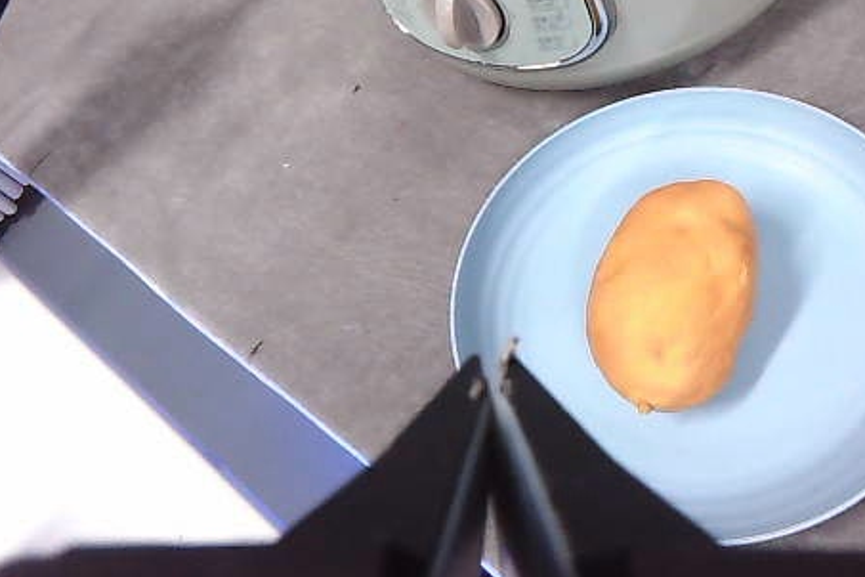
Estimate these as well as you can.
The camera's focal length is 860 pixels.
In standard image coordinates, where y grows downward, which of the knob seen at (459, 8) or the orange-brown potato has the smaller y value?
the knob
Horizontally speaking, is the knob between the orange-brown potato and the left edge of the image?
yes
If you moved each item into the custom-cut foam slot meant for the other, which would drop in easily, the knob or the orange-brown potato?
the knob
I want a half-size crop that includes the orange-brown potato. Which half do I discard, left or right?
left
